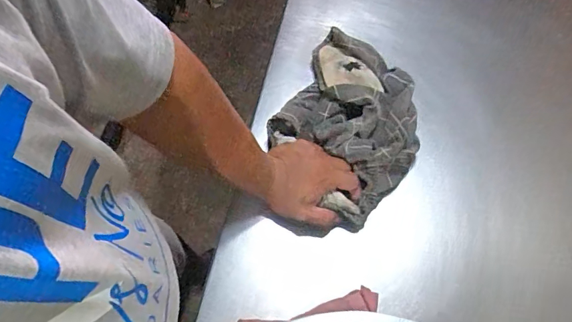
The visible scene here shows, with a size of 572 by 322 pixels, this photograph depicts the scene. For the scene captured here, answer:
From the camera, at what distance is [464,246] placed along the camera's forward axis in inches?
41.58

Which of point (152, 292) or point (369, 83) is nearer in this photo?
point (152, 292)

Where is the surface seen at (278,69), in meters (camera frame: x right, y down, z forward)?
(-0.011, -0.148, 0.691)

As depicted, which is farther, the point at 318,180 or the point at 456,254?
the point at 456,254

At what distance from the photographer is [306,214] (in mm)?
543

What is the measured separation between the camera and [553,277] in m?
0.999

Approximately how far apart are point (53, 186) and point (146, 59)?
0.419 ft

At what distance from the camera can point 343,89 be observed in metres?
0.592

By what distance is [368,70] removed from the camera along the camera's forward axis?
2.044ft

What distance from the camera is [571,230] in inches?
38.09

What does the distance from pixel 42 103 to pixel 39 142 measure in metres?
0.019

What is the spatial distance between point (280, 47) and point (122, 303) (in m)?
0.513

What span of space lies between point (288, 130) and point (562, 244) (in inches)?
30.80

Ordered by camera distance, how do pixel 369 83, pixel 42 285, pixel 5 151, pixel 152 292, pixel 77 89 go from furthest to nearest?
1. pixel 369 83
2. pixel 152 292
3. pixel 77 89
4. pixel 42 285
5. pixel 5 151

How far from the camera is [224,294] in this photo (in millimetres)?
581

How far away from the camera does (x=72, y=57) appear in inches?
10.53

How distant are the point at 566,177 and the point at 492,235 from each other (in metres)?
0.217

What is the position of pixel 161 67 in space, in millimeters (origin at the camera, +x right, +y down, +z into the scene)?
(-98, -73, 333)

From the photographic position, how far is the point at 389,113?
0.598 metres

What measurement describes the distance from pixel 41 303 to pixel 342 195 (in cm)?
38.6

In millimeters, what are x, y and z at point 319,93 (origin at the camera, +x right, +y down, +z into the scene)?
(50, -99, 626)

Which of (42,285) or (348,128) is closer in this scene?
(42,285)

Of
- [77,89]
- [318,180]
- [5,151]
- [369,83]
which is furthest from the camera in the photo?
[369,83]
